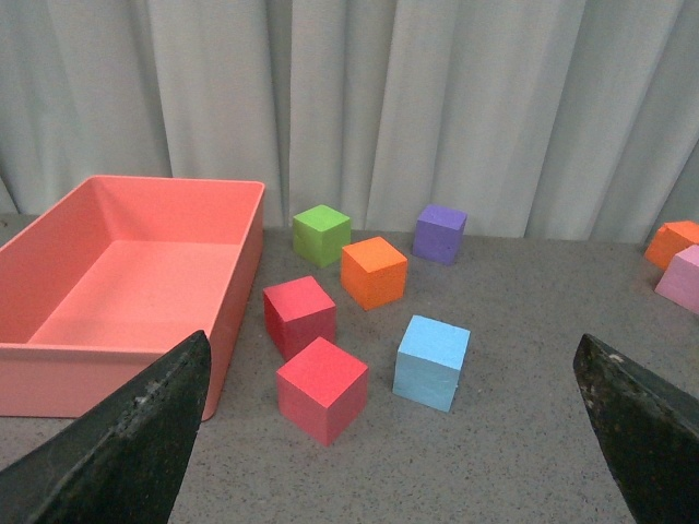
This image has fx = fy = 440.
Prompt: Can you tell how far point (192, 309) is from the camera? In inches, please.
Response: about 20.9 inches

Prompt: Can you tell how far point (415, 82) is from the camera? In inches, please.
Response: about 22.8 inches

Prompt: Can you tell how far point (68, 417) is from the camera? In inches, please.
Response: about 15.4 inches

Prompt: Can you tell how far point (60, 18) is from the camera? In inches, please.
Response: about 21.2 inches

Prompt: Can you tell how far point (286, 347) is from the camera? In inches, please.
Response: about 17.9 inches

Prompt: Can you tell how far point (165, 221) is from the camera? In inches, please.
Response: about 24.9 inches

